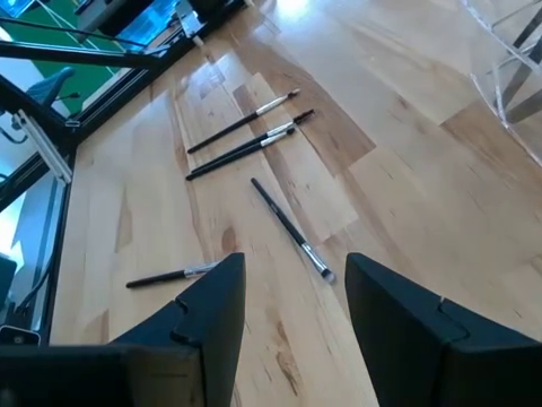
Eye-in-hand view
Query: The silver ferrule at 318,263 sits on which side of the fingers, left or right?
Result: right
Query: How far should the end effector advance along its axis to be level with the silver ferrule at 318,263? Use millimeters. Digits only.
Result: 140
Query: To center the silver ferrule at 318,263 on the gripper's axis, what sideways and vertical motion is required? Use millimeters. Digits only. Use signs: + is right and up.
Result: [27, -80]
